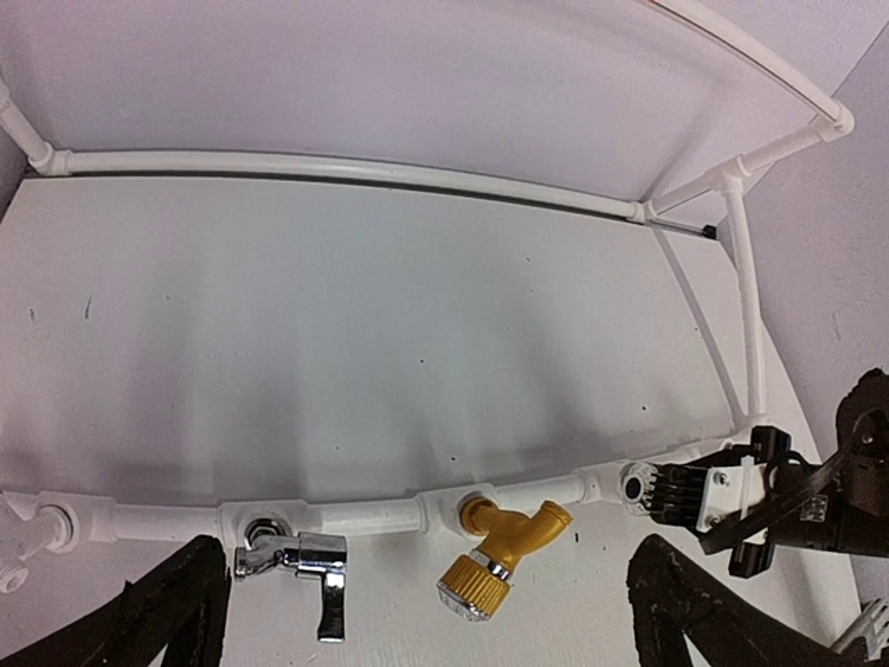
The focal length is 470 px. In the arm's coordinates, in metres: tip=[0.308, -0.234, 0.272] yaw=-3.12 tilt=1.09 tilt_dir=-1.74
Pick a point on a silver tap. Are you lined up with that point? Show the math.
Silver tap: at (299, 564)
Where the gripper would land if lowered vertically: (323, 590)
Error right in the image ≈ -0.015 m
Error up in the image ≈ 0.014 m
Image right, in the arm's axes = (cos(yaw), sin(yaw)) = (cos(-3.12), sin(-3.12)) = (-1.000, -0.022)
Image up, in the arm's axes = (-sin(yaw), cos(yaw)) = (0.022, -1.000)
Move = error right × image right + error up × image up = -0.015 × (-1.000, -0.022) + 0.014 × (0.022, -1.000) = (0.015, -0.014) m
Target = tip + move = (0.308, -0.234) + (0.015, -0.014) = (0.323, -0.248) m
Length of the move = √(0.015² + (-0.014)²) = 0.021 m
Lined up (within 0.02 m)? 0.021 ≥ 0.02, so no
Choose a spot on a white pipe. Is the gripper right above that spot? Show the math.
White pipe: at (375, 517)
Where the gripper would land if lowered vertically: (323, 590)
Error right in the image ≈ 0.046 m
Error up in the image ≈ 0.064 m
Image right, in the arm's axes = (cos(yaw), sin(yaw)) = (cos(-3.12), sin(-3.12)) = (-1.000, -0.022)
Image up, in the arm's axes = (-sin(yaw), cos(yaw)) = (0.022, -1.000)
Move = error right × image right + error up × image up = 0.046 × (-1.000, -0.022) + 0.064 × (0.022, -1.000) = (-0.045, -0.065) m
Target = tip + move = (0.308, -0.234) + (-0.045, -0.065) = (0.263, -0.299) m
Length of the move = √((-0.045)² + (-0.065)²) = 0.079 m
Lined up (within 0.02 m)? 0.079 ≥ 0.02, so no
